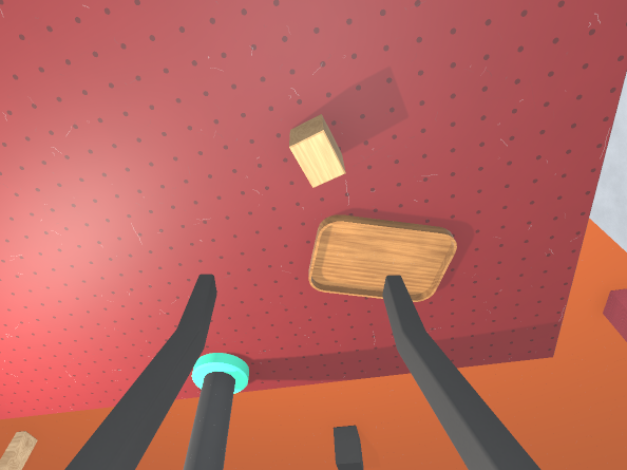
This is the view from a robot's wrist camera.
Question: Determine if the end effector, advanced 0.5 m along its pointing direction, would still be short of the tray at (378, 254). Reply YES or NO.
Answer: NO.

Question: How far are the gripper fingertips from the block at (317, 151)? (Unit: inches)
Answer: 8.6 in.

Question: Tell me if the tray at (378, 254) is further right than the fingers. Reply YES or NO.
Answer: YES.

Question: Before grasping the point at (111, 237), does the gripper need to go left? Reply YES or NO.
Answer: YES.

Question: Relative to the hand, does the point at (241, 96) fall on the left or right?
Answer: Left.

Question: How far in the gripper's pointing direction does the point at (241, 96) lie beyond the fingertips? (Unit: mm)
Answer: 257 mm.

